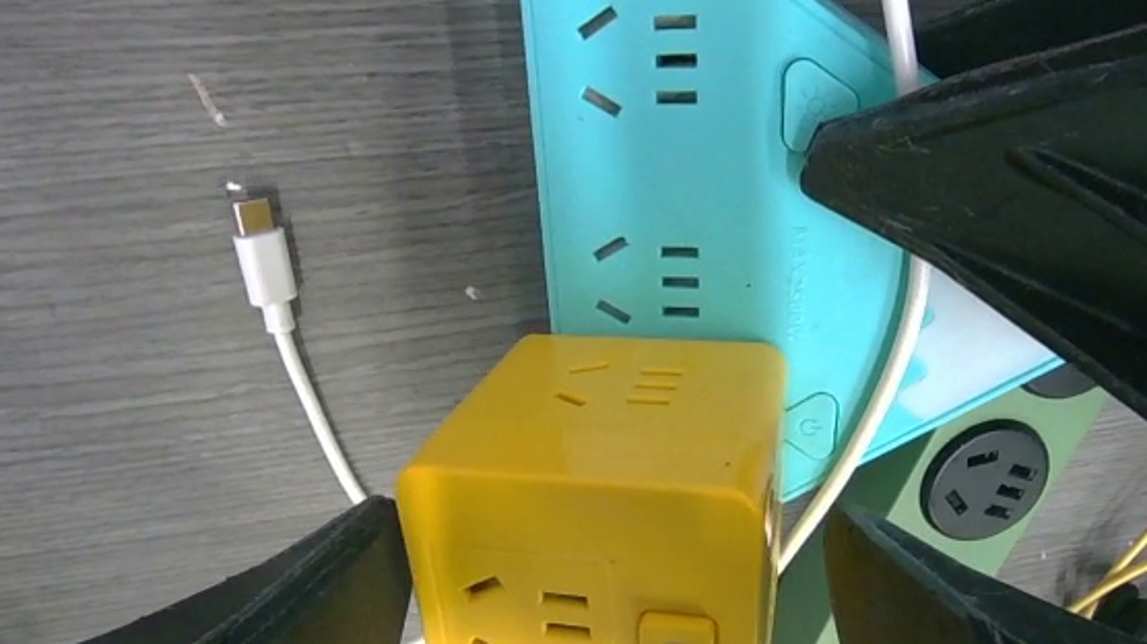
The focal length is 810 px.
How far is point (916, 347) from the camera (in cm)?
16.1
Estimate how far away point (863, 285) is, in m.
0.157
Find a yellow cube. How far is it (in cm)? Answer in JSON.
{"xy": [586, 506], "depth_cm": 11.9}
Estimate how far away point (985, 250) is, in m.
0.137
